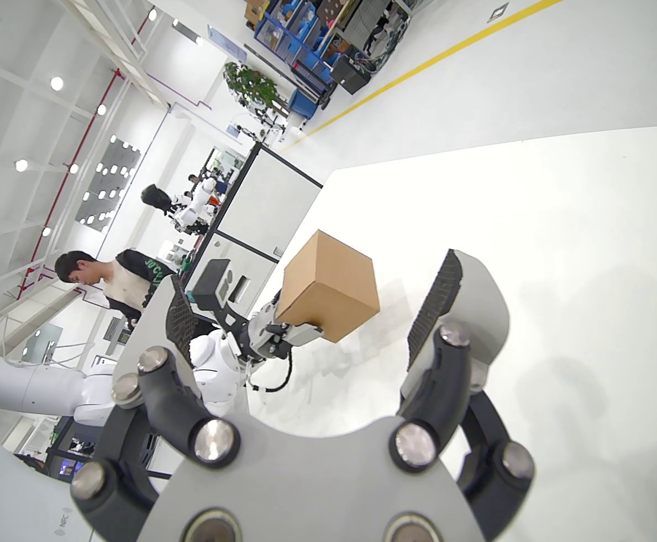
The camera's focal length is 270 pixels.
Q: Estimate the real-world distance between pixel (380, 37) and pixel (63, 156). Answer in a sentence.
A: The distance is about 5.75 meters.
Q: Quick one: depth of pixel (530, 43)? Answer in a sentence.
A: The depth is 1.21 meters.
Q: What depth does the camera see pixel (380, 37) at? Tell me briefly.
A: Close to 2.98 meters.
